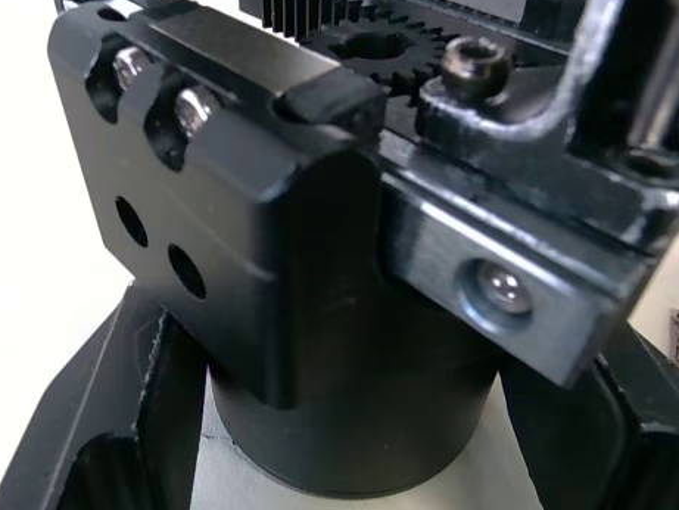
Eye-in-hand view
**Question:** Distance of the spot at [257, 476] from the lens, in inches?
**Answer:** around 3.7in

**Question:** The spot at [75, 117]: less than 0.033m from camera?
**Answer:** no

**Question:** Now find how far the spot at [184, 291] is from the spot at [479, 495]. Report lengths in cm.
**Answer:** around 6.0cm

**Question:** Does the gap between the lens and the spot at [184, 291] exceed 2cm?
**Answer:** yes

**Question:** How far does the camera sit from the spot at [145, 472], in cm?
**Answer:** around 6.1cm

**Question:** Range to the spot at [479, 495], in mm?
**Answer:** around 94mm

